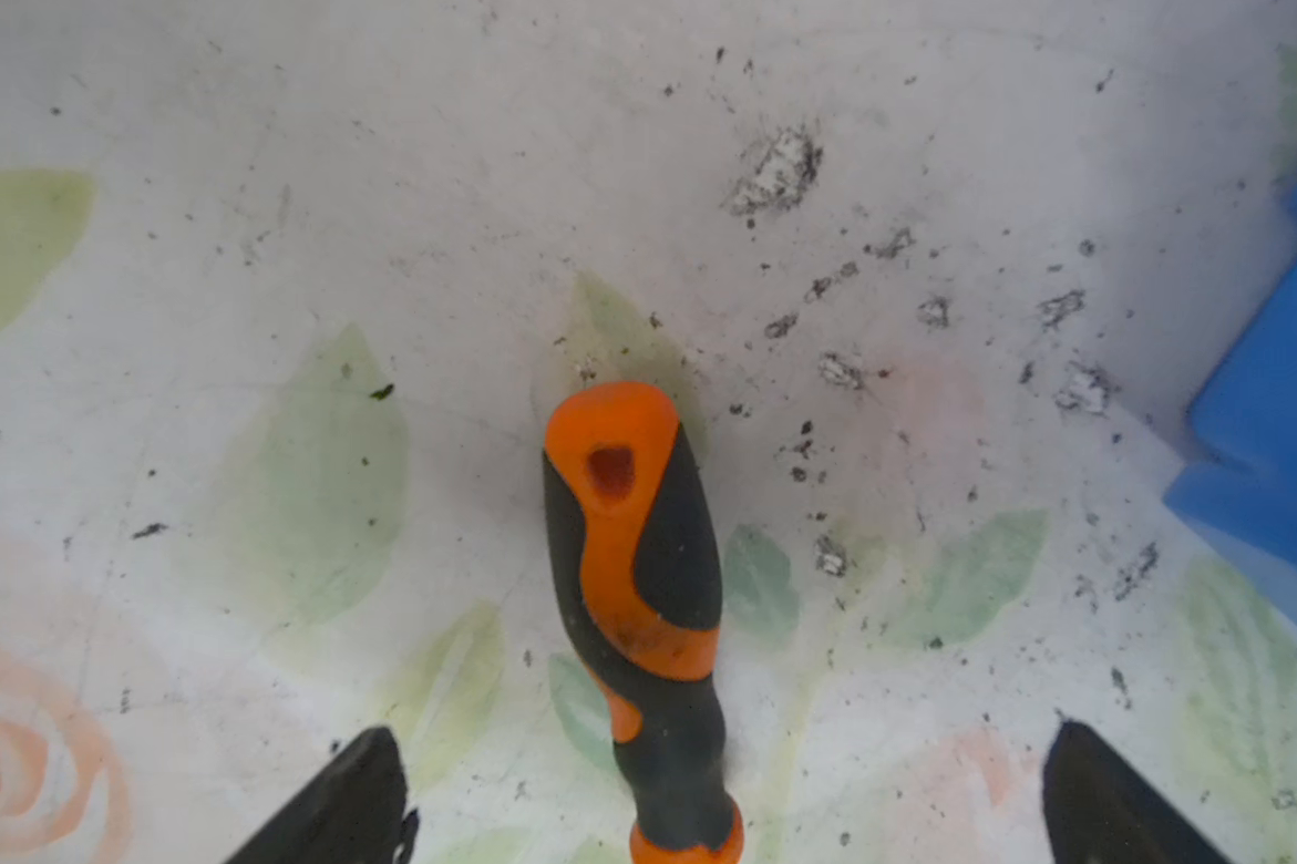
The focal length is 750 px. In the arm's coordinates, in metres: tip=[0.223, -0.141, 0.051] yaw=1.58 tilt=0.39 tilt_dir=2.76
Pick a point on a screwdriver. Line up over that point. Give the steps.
Screwdriver: at (641, 630)
Spot straight below the gripper: (704, 691)
Gap right in the image ≈ -0.010 m
Gap up in the image ≈ 0.012 m
Image right, in the arm's axes = (cos(yaw), sin(yaw)) = (cos(1.58), sin(1.58)) = (-0.009, 1.000)
Image up, in the arm's axes = (-sin(yaw), cos(yaw)) = (-1.000, -0.009)
Move = gap right * image right + gap up * image up = -0.010 * (-0.009, 1.000) + 0.012 * (-1.000, -0.009) = (-0.012, -0.010) m
New position = tip + move = (0.223, -0.141) + (-0.012, -0.010) = (0.211, -0.151) m
Distance to move = sqrt((-0.012)^2 + (-0.010)^2) = 0.016 m
Lined up before moving (within 0.02 m)? 0.016 < 0.02, so yes
